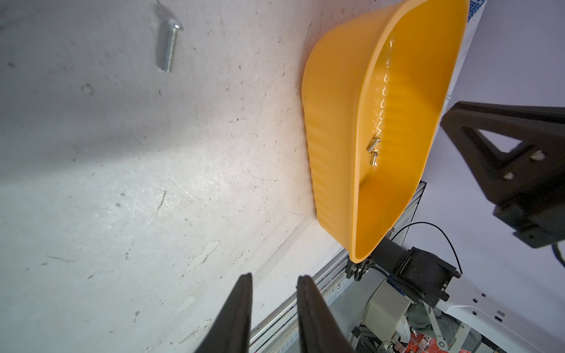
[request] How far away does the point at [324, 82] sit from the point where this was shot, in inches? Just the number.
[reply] 5.4
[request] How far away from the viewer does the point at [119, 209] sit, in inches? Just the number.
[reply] 4.6
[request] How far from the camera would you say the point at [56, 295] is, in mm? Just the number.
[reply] 113
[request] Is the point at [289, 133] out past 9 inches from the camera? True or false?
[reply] False.
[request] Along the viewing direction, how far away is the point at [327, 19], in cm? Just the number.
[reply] 16.1
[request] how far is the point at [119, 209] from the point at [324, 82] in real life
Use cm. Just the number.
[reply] 15.0
